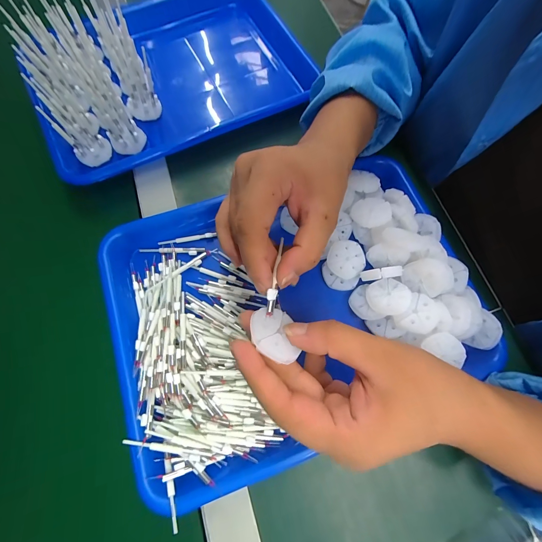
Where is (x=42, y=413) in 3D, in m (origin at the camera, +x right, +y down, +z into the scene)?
(-0.527, 0.329, 0.624)

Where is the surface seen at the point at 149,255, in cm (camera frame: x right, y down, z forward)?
(-12.7, -1.7, 28.3)

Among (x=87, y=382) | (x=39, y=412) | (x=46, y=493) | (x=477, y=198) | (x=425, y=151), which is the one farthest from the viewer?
(x=87, y=382)

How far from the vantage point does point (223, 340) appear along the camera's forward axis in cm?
24.7

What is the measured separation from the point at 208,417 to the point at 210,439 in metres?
0.016

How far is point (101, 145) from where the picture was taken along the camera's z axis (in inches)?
12.22

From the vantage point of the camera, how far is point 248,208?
168 millimetres

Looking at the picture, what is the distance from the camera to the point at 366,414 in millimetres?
144

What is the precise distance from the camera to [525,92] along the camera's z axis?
0.632ft

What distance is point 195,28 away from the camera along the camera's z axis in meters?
0.413

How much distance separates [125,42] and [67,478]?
0.810m

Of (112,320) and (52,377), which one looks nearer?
(112,320)

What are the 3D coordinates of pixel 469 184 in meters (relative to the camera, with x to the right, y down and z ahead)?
(0.207, -0.090, 0.281)

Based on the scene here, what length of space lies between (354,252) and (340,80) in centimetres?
16.2

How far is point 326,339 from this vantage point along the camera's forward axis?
0.162 metres

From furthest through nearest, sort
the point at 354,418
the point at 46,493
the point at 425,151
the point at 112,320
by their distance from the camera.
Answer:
1. the point at 46,493
2. the point at 425,151
3. the point at 112,320
4. the point at 354,418

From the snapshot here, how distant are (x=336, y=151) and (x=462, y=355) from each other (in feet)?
0.660

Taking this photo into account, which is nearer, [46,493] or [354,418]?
[354,418]

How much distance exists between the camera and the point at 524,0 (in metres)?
0.185

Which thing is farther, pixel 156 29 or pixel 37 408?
pixel 37 408

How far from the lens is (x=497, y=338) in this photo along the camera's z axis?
240 millimetres

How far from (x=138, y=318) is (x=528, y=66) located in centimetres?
36.2

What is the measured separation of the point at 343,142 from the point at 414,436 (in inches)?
8.33
